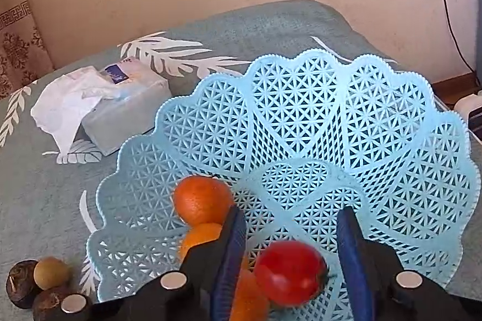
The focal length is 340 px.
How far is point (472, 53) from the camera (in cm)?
138.8
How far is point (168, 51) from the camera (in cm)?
43.9
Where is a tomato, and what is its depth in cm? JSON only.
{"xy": [290, 270], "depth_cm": 13.7}
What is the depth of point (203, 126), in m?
0.250
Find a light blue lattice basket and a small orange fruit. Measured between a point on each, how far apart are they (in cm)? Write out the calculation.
Light blue lattice basket: pixel (311, 136), depth ≈ 24.8 cm
Small orange fruit: pixel (201, 200), depth ≈ 19.3 cm
Gap in the image plane ≈ 7.8 cm
Depth gap = 24.8 - 19.3 = 5.5 cm
Distance = √(gap in the image plane² + depth gap²) = √(7.8² + 5.5²) = 9.5 cm
